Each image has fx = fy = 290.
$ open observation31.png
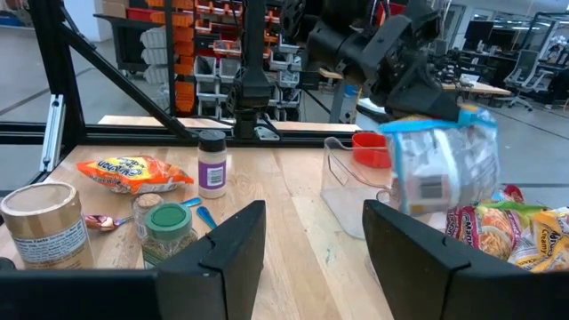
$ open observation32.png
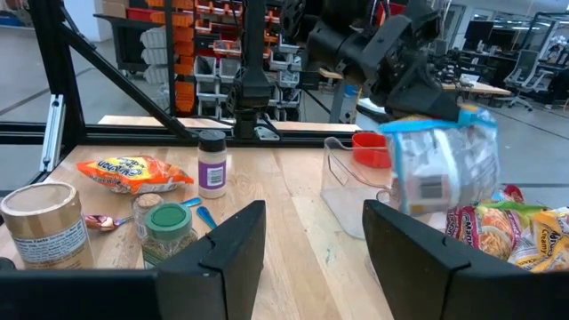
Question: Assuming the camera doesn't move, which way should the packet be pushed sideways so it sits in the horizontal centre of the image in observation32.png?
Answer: left

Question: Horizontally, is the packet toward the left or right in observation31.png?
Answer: right

